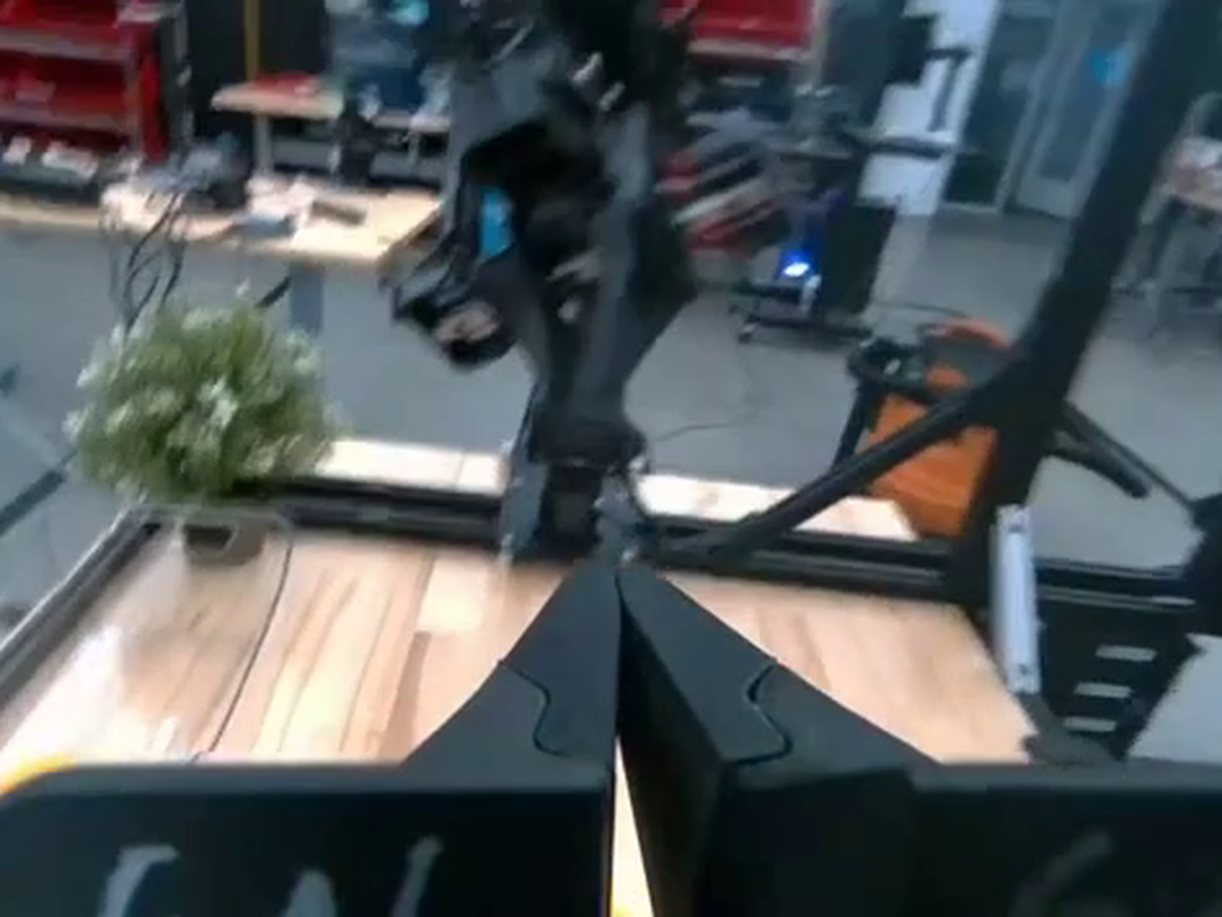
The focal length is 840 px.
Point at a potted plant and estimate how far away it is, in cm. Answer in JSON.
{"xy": [202, 422], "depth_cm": 59.6}
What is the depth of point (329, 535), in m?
0.756
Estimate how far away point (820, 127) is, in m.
3.715
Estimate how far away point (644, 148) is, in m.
0.407
